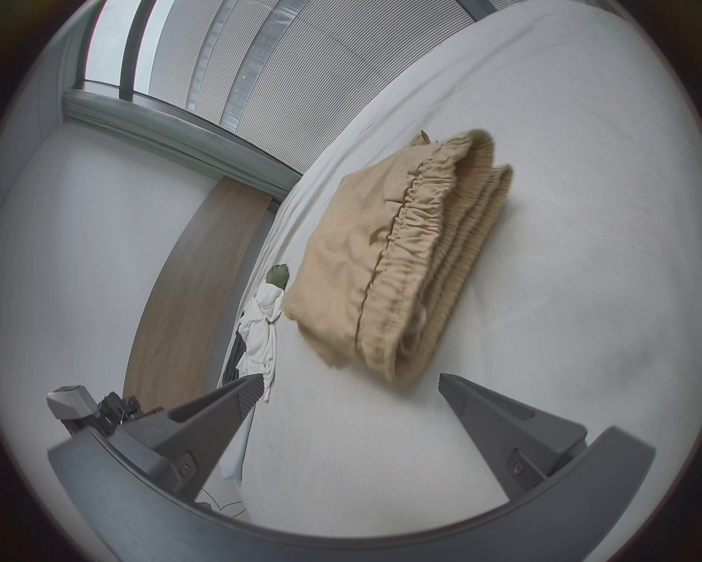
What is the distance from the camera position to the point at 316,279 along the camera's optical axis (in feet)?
0.522

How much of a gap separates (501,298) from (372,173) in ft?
0.618

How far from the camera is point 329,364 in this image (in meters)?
0.198

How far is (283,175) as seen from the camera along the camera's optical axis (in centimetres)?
108.1

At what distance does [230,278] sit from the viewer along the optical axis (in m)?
0.931

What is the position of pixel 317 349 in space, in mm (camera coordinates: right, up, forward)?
(-38, -79, 211)

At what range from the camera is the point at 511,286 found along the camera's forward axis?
0.286 feet

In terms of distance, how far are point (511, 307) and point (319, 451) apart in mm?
217

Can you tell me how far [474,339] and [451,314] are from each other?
2.2 cm

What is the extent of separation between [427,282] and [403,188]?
5.9 centimetres

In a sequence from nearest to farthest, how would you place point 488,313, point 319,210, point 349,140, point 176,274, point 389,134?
1. point 488,313
2. point 389,134
3. point 319,210
4. point 349,140
5. point 176,274

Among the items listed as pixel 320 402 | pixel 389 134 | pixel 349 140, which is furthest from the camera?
pixel 349 140

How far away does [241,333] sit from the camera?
41.2 centimetres

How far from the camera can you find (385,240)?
105mm

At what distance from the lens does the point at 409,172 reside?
107 mm

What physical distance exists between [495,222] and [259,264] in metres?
0.957

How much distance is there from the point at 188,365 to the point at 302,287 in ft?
3.174

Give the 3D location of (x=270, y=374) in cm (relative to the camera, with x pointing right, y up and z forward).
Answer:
(-14.8, -17.0, 31.1)

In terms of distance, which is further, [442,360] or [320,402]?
[320,402]

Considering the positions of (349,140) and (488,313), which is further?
(349,140)

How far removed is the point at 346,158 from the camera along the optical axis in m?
0.430

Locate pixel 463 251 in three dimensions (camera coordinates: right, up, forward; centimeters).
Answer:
(6.7, 1.8, 10.2)

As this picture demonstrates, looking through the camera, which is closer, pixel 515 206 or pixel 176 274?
pixel 515 206
